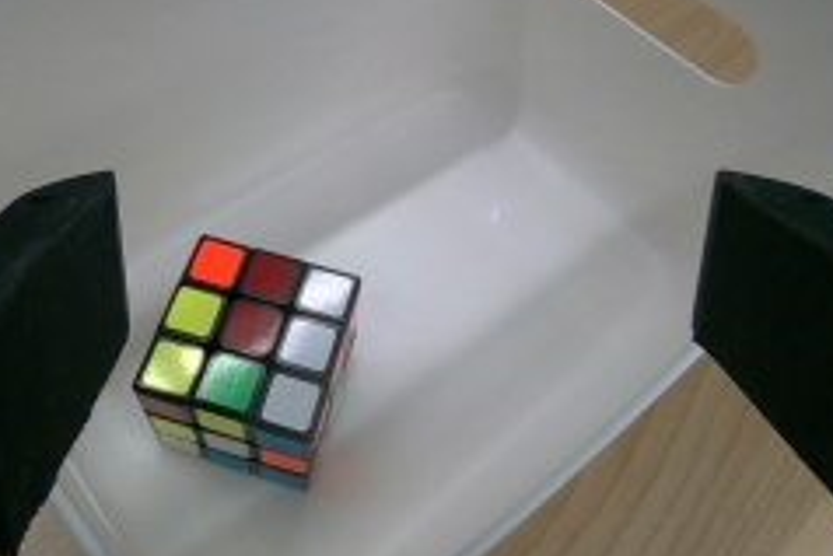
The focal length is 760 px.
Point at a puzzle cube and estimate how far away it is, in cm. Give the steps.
Position in the image: (257, 333)
Opposite edges: (158, 330), (335, 385)
Size in pixels = √((335 − 158)² + (385 − 330)²) = 185 px
True size ≈ 5.6 cm
Distance = focal length × true size / size in pixels = 760 × 5.6 / 185 = 23.0 cm
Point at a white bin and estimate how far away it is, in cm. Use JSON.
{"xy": [316, 43], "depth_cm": 30.4}
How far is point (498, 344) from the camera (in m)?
0.301
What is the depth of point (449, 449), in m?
0.274
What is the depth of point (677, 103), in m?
0.297
